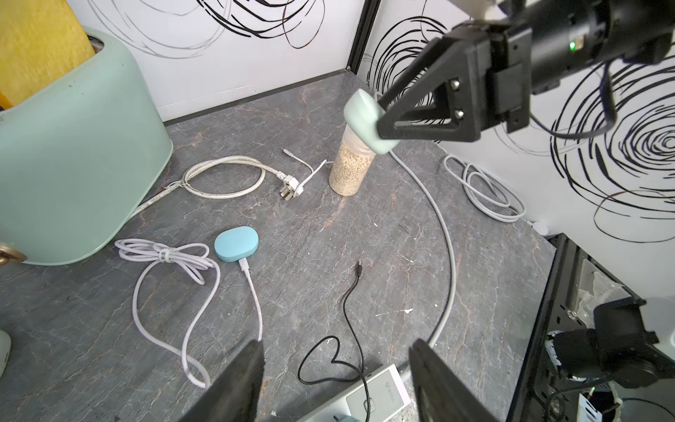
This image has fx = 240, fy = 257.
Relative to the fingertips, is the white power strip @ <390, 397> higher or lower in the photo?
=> Lower
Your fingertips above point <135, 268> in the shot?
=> No
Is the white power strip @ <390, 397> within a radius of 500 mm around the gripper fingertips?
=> Yes
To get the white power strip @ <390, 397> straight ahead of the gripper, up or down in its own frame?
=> Down
